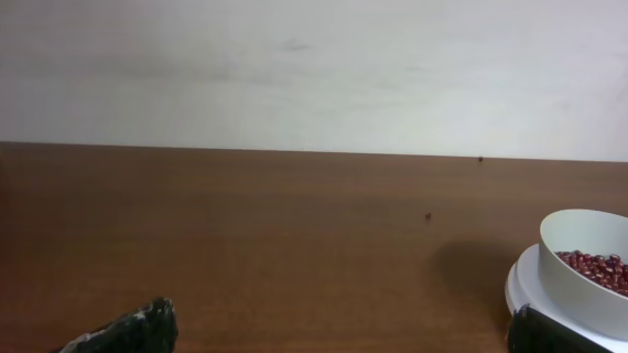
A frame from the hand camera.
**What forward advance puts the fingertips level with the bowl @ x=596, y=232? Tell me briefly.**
Roughly 20.7 cm ahead of the tips.

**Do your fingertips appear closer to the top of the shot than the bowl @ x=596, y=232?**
No.

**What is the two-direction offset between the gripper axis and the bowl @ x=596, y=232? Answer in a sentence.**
Go 22.7 cm right and 9.9 cm down.

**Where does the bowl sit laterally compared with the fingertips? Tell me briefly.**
22.7 cm right or so.

